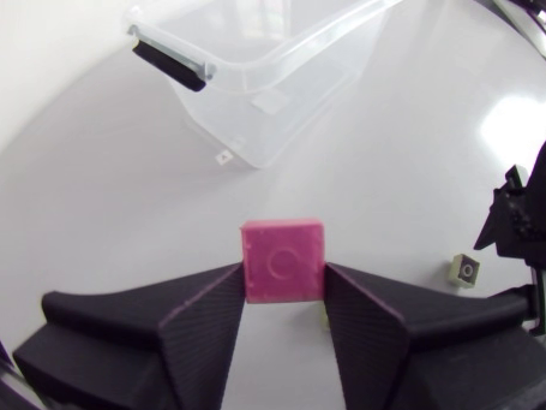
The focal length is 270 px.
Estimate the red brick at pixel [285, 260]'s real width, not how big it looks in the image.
about 3.1cm
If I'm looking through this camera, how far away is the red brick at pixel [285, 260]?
about 10.1cm
